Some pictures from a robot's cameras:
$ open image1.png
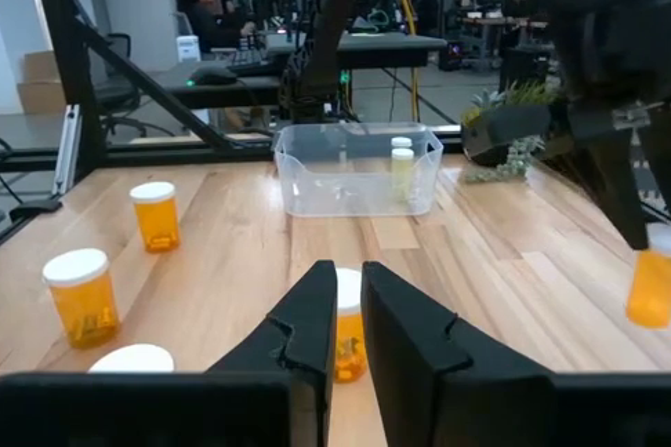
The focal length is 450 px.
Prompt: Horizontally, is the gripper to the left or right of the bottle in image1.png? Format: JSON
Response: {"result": "left"}

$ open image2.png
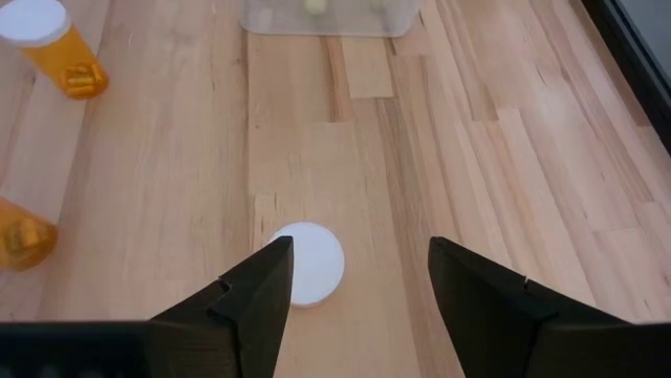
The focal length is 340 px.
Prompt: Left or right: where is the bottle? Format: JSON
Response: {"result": "left"}

